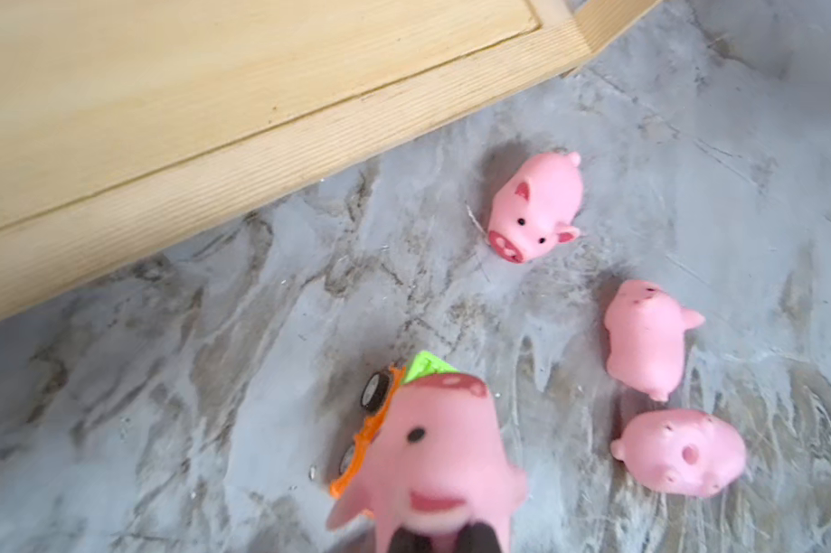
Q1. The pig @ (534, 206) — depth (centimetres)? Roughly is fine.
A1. 24 cm

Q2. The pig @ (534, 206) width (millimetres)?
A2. 35 mm

